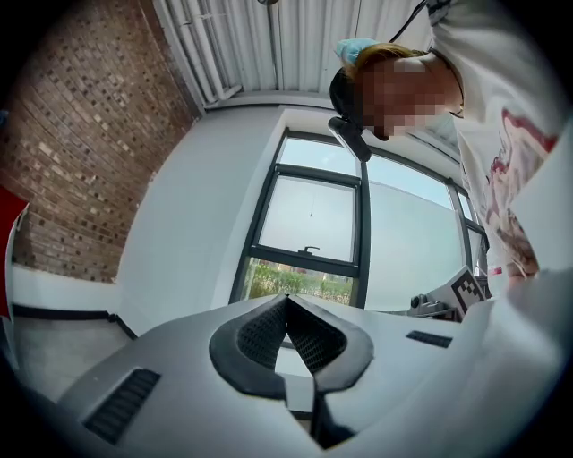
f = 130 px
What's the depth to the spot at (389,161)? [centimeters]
It's about 149.0 centimeters away.

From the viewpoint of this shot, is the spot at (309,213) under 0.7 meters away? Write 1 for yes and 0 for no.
0

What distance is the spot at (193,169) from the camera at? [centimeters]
About 101.0 centimeters.

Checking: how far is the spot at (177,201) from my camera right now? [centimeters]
It's roughly 89.9 centimeters from the lens.

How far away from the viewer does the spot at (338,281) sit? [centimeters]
The camera is 102.0 centimeters from the spot at (338,281).

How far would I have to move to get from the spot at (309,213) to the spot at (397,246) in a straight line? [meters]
About 0.917 meters, straight-line.

